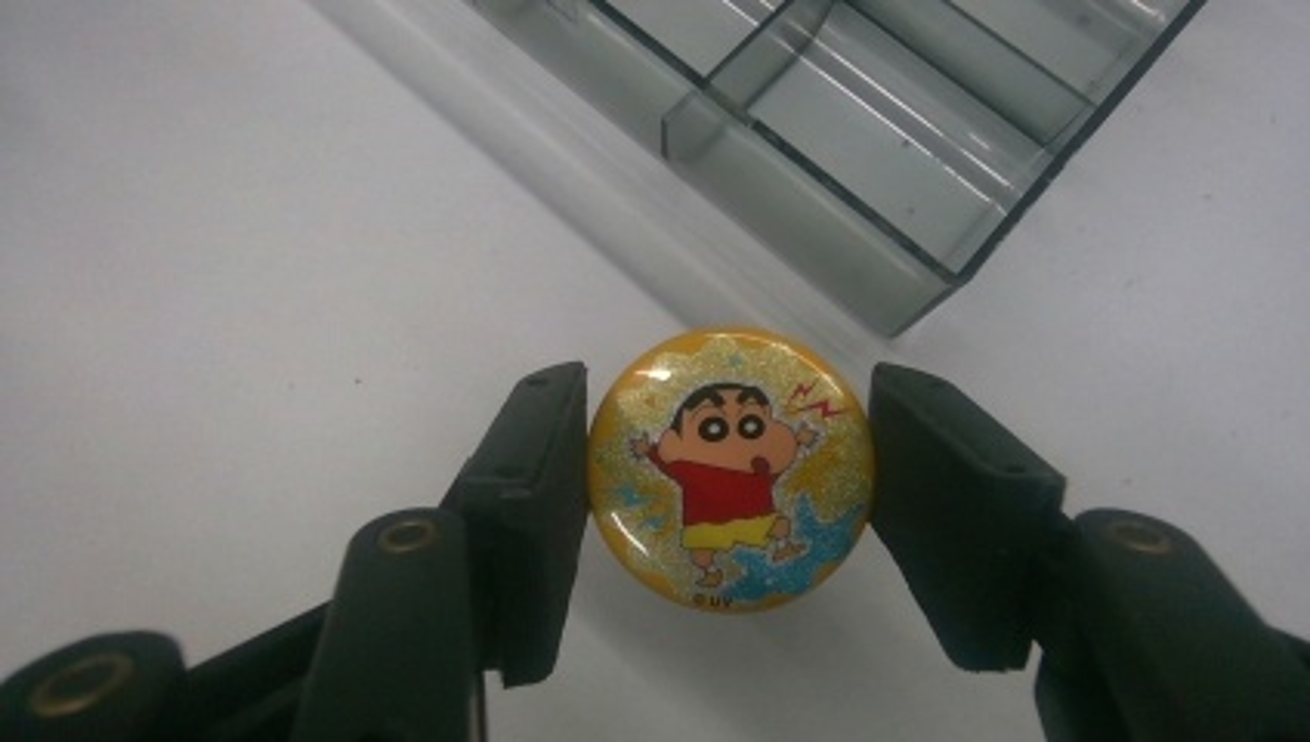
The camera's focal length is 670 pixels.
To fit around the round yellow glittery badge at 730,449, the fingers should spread 4cm.
